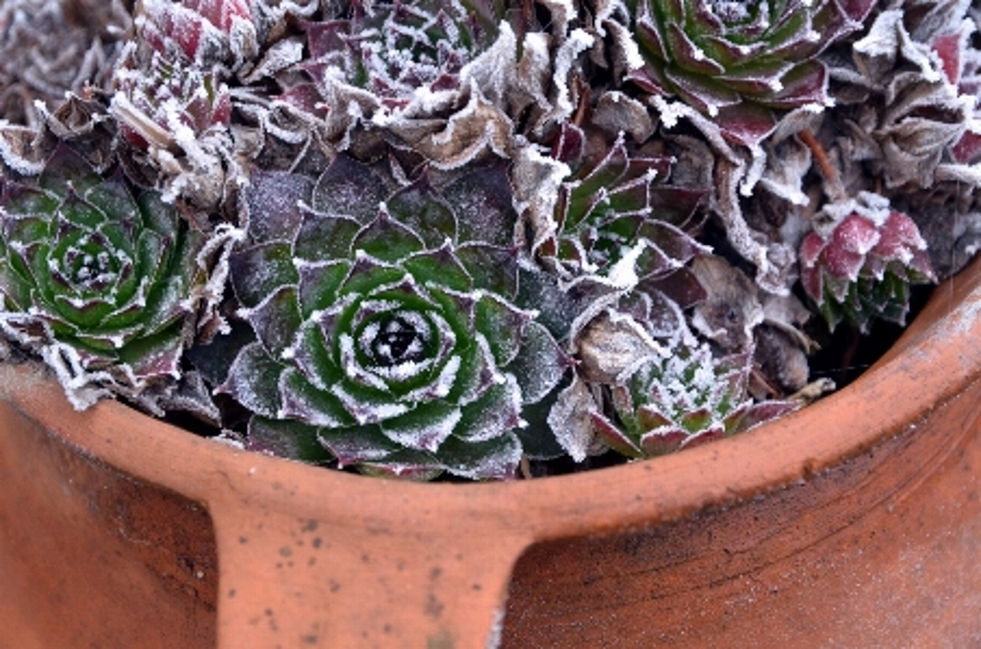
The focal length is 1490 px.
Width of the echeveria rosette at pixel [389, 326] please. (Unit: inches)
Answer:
The echeveria rosette at pixel [389, 326] measures 3.1 inches across.
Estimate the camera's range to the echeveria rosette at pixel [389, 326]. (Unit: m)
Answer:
The camera sees the echeveria rosette at pixel [389, 326] at a depth of 0.321 meters.
